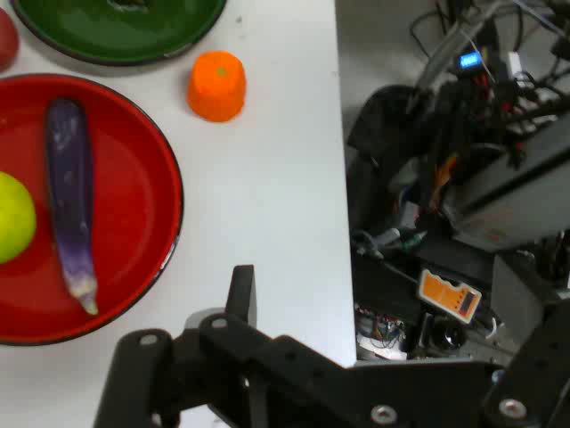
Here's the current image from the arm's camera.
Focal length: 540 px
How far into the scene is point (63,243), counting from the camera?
46.3 cm
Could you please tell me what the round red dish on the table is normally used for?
It is normally used for holding or serving food.
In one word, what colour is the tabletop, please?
White.
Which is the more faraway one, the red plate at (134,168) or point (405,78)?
point (405,78)
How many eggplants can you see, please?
Just one eggplant.
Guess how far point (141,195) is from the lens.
51.4 cm
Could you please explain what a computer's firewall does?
It monitors network traffic and blocks connections that its rules do not allow.
